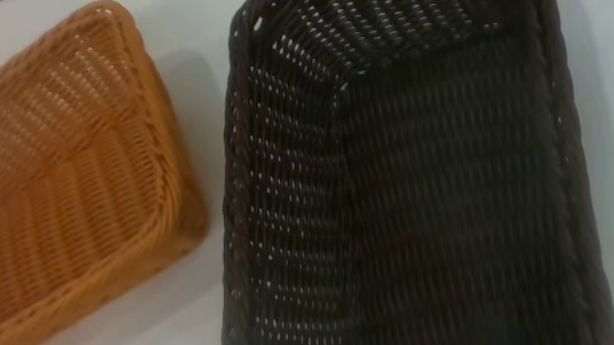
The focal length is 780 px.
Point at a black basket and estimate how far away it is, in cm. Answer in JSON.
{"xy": [406, 205], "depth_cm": 50.0}
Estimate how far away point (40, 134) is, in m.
0.610
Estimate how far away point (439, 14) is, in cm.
51.5
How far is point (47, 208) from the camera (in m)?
0.609
